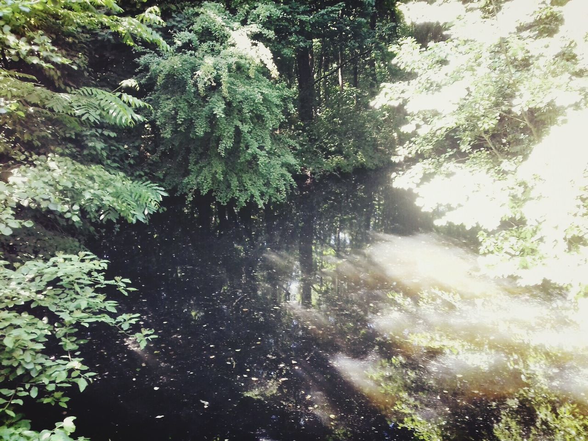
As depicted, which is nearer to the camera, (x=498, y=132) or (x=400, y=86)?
(x=400, y=86)

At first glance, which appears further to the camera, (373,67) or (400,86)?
(373,67)

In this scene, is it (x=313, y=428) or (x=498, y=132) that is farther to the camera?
(x=498, y=132)

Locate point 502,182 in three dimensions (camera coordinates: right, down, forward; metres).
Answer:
(2.95, -0.54, 5.12)

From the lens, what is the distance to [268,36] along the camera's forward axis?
911cm

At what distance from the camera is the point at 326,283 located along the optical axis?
7.21 meters

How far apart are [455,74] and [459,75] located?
5 cm

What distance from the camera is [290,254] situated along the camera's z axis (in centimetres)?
855

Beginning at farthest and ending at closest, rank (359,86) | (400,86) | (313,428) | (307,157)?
(359,86) > (307,157) > (400,86) > (313,428)

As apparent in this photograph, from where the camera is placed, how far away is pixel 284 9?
1140 cm

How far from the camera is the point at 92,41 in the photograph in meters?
7.76

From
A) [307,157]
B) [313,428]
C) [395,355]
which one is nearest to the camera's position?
[313,428]

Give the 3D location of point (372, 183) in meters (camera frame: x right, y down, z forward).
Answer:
(3.19, -1.51, 14.62)

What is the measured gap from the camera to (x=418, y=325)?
575 centimetres

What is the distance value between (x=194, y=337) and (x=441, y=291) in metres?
4.50

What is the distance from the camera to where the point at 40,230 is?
210 inches

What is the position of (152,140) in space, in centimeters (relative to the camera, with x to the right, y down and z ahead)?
(-365, -206, 930)

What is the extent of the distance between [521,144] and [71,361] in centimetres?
771

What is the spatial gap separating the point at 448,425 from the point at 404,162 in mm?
13969

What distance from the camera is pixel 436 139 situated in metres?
6.90

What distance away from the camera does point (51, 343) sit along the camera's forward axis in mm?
5098

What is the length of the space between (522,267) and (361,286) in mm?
2787

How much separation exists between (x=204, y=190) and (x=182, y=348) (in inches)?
184
